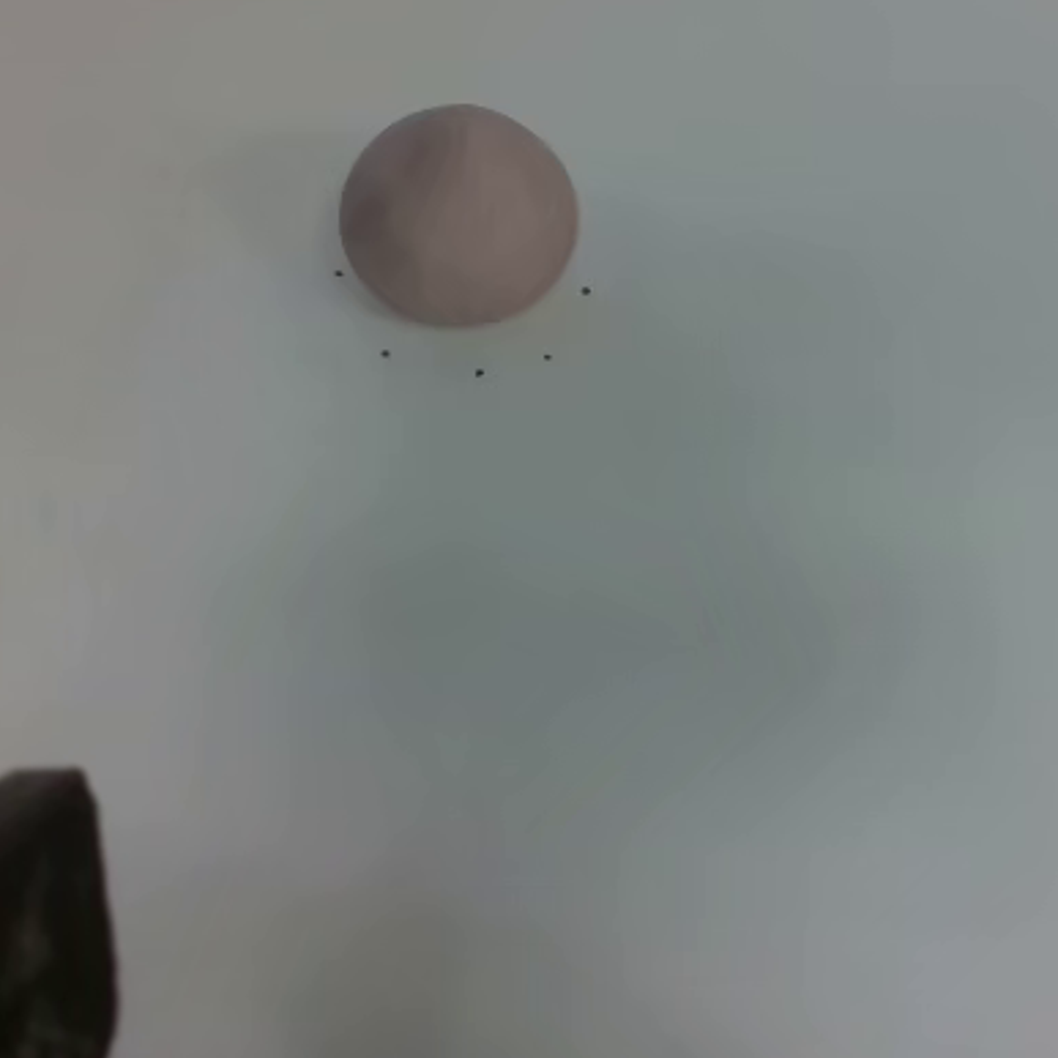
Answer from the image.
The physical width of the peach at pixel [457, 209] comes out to 2.7 in.
